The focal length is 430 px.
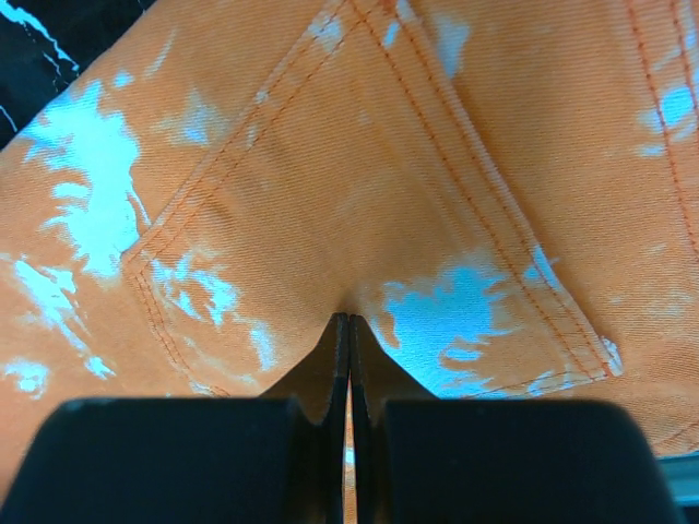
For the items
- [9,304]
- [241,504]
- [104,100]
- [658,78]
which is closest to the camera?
[241,504]

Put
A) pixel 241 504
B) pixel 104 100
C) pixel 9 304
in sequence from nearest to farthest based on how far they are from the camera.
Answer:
1. pixel 241 504
2. pixel 104 100
3. pixel 9 304

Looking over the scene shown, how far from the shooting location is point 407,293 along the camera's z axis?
0.14 metres

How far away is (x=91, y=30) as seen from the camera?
0.13 meters

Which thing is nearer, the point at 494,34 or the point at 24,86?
the point at 494,34

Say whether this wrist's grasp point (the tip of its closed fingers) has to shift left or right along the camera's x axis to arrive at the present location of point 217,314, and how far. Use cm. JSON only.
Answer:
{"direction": "left", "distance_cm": 4.9}

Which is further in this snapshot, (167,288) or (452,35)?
(167,288)

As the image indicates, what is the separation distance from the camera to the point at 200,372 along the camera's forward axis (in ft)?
0.60

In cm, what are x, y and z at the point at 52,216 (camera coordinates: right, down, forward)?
(-11.1, -1.8, 15.5)

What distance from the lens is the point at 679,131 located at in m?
0.10

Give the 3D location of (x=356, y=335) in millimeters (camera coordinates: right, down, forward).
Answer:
(1, 19, 118)

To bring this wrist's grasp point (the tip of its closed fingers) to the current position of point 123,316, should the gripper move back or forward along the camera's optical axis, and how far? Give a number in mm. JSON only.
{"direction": "forward", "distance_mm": 30}

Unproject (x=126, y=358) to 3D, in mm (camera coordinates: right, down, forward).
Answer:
(-105, 43, 196)

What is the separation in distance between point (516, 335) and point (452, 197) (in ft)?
0.18

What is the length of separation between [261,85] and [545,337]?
117 mm

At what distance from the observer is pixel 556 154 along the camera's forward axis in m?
0.11

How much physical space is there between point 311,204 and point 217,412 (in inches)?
3.95

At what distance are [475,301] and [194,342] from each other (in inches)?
4.33

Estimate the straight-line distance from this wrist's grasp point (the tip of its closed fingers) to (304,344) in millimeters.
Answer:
23

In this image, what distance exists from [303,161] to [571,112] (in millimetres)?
70

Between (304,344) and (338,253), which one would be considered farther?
(304,344)

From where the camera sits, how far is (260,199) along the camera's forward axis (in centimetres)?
13.1

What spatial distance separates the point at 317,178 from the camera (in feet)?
0.41

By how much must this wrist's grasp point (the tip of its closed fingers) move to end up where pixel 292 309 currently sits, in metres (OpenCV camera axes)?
(-0.020, -0.004, 0.004)

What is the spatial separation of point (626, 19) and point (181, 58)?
10.7cm

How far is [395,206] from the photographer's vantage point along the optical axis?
0.12 m

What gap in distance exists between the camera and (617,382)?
147 mm
